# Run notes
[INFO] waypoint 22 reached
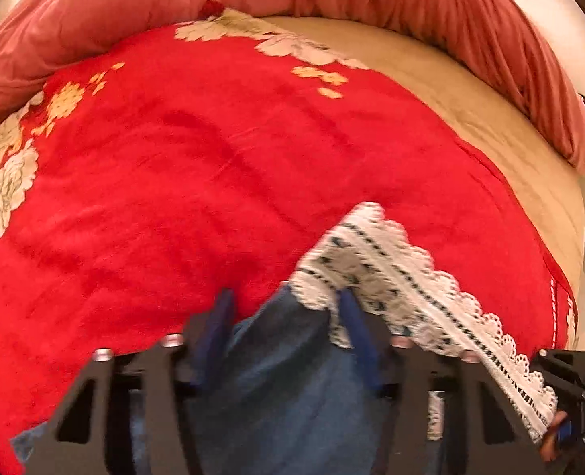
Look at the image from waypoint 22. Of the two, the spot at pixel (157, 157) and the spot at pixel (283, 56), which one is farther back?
The spot at pixel (283, 56)
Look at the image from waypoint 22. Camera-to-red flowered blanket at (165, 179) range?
13.6 centimeters
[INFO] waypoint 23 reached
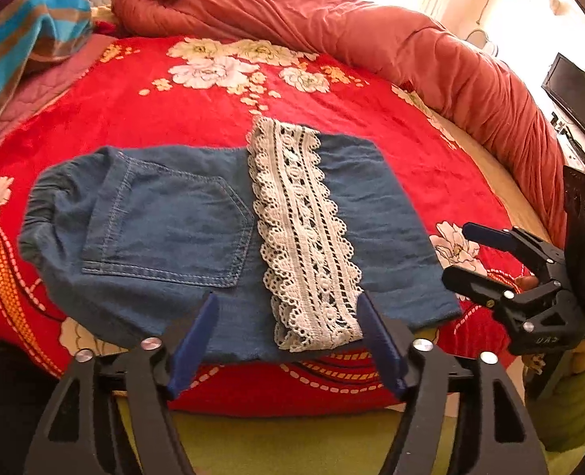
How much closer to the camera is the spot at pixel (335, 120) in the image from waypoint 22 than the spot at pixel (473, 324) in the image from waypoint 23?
4.2 centimeters
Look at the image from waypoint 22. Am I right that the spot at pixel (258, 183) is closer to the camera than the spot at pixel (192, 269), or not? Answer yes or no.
No
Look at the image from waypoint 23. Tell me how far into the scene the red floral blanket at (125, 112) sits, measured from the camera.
24.2 centimeters
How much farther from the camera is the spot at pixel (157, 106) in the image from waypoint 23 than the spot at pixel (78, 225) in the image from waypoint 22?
14.3 centimeters
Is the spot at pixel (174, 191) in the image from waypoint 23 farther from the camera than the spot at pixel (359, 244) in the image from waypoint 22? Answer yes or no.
Yes
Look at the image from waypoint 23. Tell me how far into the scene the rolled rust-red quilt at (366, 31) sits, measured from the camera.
46.9 centimeters
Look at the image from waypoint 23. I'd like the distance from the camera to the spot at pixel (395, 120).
42.5 centimeters
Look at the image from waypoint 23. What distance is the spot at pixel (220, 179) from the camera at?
19.8 centimeters
